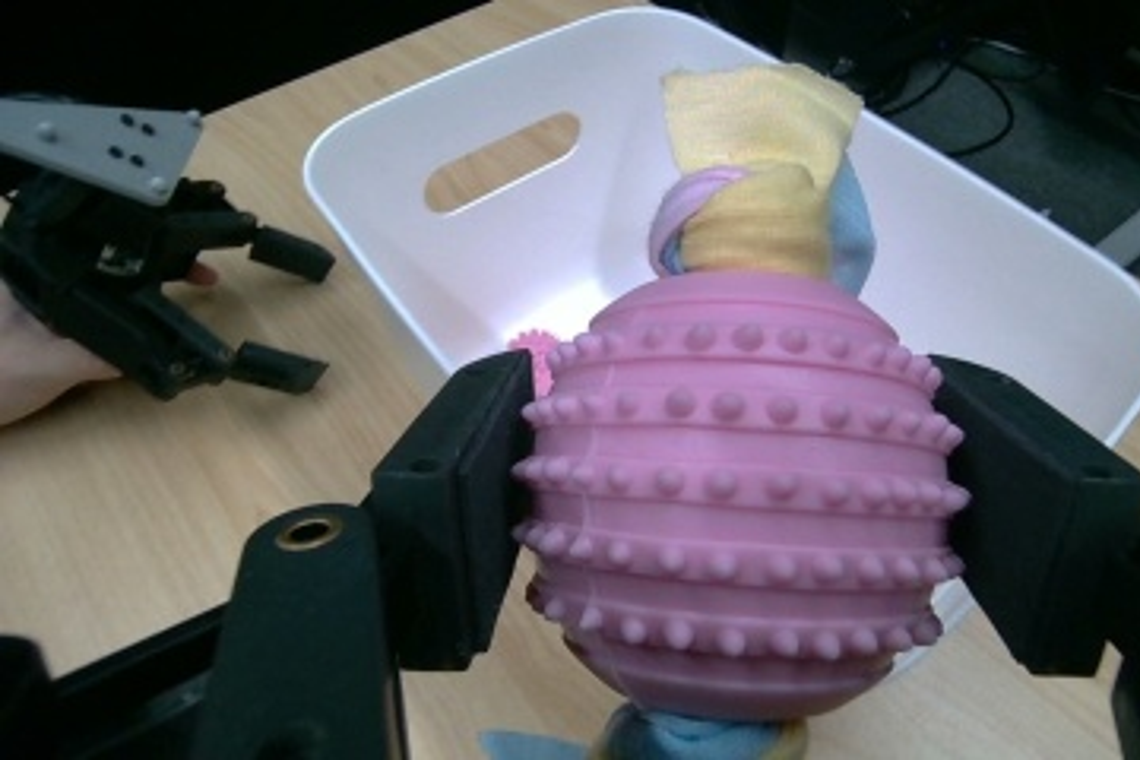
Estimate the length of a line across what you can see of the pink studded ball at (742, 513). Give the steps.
Physical span ≈ 4.8 cm
Opposite edges: (742, 273), (742, 717)
Span in the image = 717 - 273 = 444 px
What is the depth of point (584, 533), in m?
0.071
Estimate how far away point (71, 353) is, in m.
0.306
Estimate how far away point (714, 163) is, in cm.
9.0
